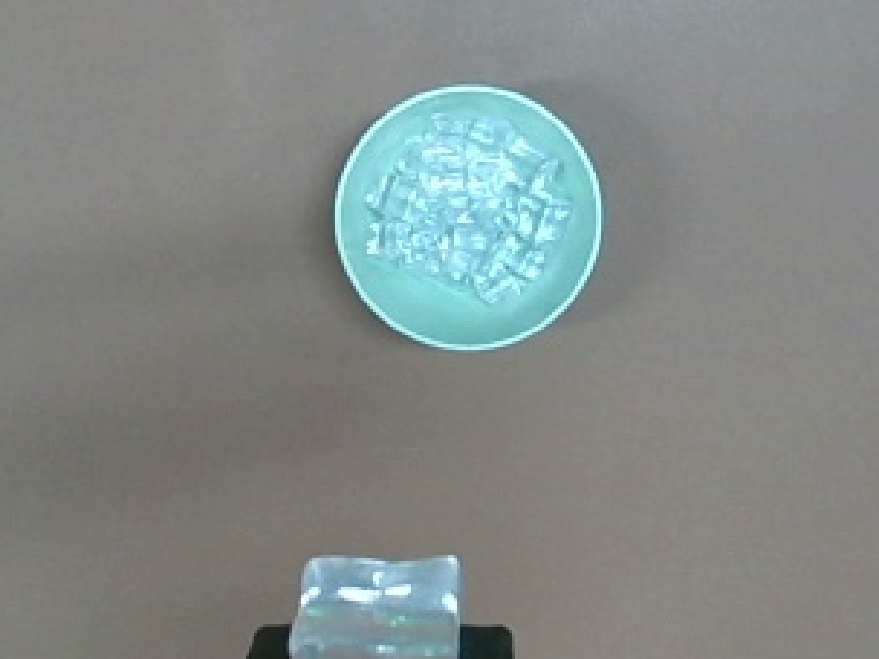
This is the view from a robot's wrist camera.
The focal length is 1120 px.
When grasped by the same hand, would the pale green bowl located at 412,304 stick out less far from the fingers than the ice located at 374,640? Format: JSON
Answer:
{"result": "no"}
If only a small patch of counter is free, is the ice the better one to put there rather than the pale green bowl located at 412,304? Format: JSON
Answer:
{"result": "yes"}
